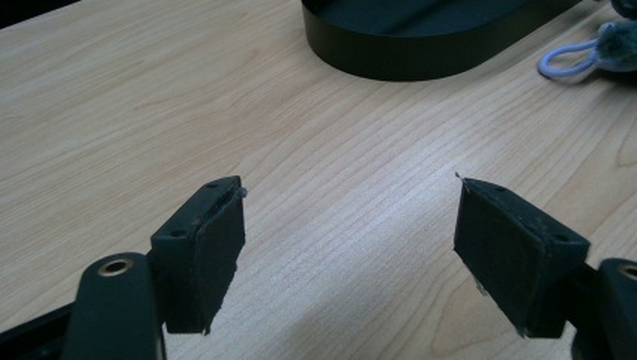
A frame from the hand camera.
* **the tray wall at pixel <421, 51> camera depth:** 7.1 in
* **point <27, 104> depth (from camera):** 8.7 in
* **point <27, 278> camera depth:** 5.5 in
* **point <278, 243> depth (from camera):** 5.5 in
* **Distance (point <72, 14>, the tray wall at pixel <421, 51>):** 12.6 in
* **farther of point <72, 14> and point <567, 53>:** point <72, 14>
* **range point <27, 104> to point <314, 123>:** 7.9 in
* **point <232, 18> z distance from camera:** 10.4 in
